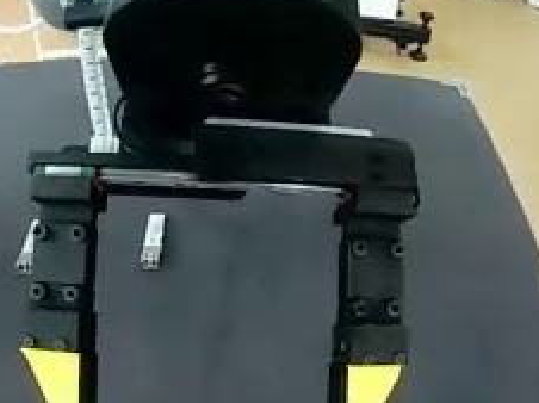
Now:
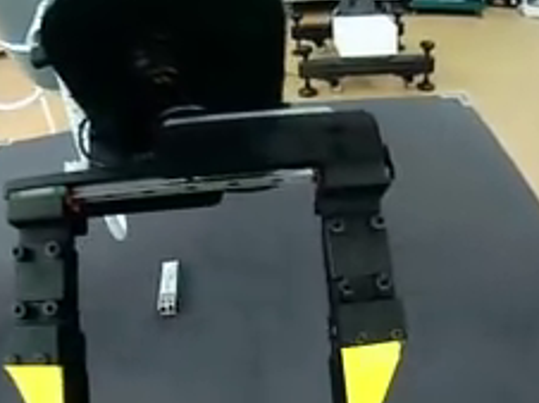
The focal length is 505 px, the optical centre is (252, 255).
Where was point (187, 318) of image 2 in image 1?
[169, 273]
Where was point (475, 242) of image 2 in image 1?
[455, 238]
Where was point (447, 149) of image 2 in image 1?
[440, 139]
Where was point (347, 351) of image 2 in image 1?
[353, 368]
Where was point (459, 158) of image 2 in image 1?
[450, 151]
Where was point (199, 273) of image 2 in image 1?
[185, 228]
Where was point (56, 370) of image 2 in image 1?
[74, 358]
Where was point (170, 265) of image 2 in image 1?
[157, 218]
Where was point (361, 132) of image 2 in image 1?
[399, 164]
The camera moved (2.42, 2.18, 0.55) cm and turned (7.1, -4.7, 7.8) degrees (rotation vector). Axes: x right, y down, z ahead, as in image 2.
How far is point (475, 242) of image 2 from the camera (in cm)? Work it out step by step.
In image 1: (455, 238)
Lens distortion: too large to triangulate
Estimated depth ≈ 40.7 cm
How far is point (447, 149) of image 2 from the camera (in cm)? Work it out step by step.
In image 1: (440, 139)
Lens distortion: too large to triangulate
Estimated depth ≈ 51.7 cm
